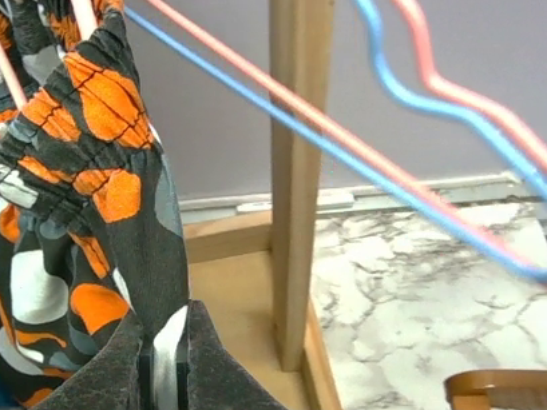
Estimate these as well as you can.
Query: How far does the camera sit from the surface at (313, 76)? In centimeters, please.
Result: 25.0 centimeters
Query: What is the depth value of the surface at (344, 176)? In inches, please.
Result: 24.2 inches
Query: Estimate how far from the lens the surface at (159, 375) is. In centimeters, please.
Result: 9.3 centimeters
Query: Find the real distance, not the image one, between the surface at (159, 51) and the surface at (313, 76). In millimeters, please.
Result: 237 millimeters
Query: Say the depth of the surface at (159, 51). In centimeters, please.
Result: 45.1 centimeters
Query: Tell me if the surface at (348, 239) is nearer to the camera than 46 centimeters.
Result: no
